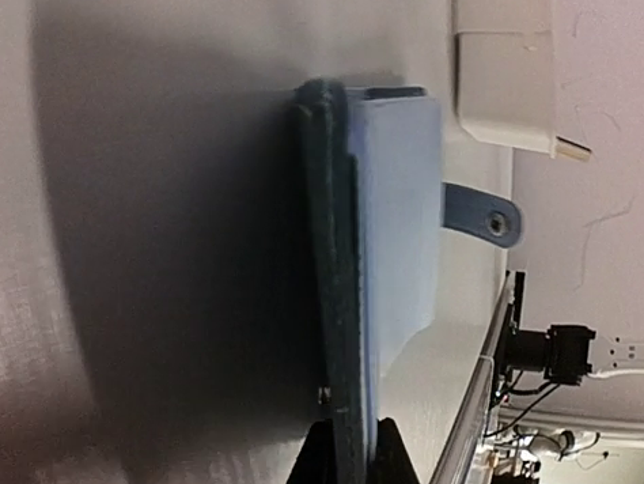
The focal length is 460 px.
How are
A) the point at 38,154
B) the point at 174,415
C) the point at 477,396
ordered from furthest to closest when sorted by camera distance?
the point at 477,396
the point at 174,415
the point at 38,154

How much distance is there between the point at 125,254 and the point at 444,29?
0.748 feet

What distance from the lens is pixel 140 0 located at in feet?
0.203

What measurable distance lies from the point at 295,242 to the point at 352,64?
0.059m

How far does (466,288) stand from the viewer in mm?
368

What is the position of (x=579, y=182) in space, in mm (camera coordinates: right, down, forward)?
(437, -95, 700)

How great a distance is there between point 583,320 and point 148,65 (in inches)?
34.52

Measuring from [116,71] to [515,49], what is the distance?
24.4cm

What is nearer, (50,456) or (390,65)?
(50,456)

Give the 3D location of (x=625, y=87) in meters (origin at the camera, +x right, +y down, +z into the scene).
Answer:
(0.500, -0.247, 0.619)

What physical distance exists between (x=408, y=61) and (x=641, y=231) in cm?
71.2

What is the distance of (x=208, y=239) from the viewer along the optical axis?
8.5cm

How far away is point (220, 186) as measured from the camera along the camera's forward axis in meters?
0.087

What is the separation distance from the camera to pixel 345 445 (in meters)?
0.073

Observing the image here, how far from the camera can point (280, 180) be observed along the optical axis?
0.105m

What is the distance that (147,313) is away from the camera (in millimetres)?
73

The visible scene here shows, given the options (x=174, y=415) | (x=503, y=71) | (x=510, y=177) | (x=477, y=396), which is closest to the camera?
(x=174, y=415)

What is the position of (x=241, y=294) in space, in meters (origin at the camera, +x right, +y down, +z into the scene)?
(-0.017, 0.011, 0.096)

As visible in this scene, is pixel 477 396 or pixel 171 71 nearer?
pixel 171 71

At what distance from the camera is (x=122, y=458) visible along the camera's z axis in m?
0.068

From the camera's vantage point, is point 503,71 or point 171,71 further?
point 503,71

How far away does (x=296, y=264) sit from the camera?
0.379 feet

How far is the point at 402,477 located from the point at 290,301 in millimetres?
53
